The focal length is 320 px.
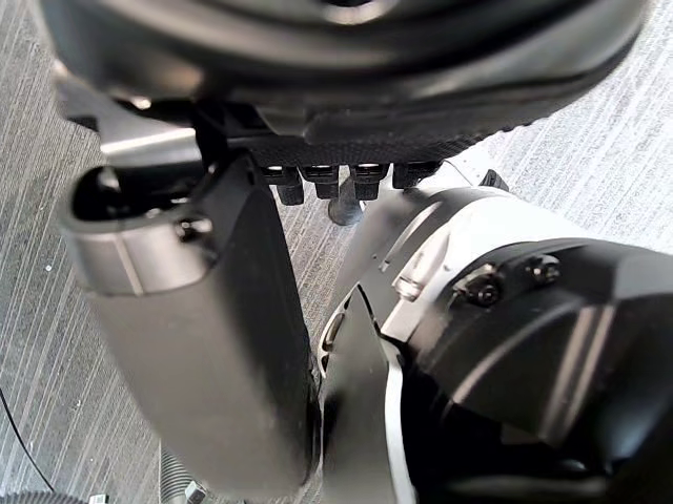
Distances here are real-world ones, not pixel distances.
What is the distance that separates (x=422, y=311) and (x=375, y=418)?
2.14 inches

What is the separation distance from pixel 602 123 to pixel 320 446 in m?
0.764

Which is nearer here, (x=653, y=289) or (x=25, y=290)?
(x=653, y=289)

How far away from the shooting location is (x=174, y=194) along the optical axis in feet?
0.166

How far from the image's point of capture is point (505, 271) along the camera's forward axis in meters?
0.104

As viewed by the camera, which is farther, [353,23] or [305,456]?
[305,456]

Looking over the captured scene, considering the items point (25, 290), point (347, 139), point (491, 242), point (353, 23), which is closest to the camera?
point (353, 23)

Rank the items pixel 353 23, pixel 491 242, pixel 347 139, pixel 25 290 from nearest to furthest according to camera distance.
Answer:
pixel 353 23, pixel 347 139, pixel 491 242, pixel 25 290

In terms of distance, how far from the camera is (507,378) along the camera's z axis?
82mm

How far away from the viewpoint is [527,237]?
0.408 feet

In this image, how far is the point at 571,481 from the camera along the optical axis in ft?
0.213

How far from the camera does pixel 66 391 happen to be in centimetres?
70.4

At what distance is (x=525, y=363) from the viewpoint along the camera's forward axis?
0.269 ft

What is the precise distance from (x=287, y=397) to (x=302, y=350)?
0.011 m

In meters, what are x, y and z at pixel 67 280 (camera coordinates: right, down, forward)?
(-0.568, 0.053, 0.664)

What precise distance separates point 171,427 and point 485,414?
0.072 metres

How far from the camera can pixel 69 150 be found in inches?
24.50

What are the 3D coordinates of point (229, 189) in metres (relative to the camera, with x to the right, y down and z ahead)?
(-0.017, -0.010, 0.049)

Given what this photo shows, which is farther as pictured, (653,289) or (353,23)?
(653,289)

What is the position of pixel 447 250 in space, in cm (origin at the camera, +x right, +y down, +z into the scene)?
(4.2, -0.2, 12.6)

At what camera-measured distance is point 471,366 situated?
89 mm

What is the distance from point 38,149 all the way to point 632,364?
89.1 centimetres

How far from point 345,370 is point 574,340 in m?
0.068
